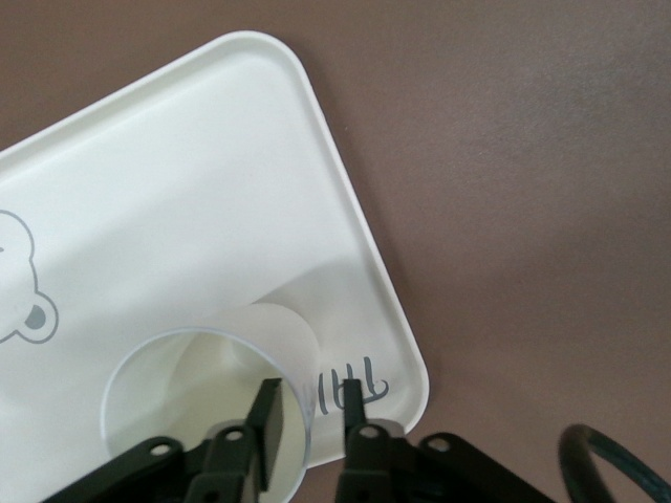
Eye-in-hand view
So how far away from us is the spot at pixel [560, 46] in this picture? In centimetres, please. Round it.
Around 19 cm.
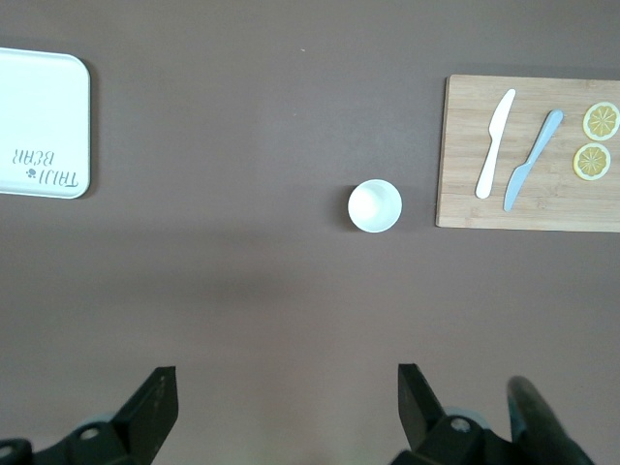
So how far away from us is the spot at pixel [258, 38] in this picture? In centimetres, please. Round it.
Around 58 cm.
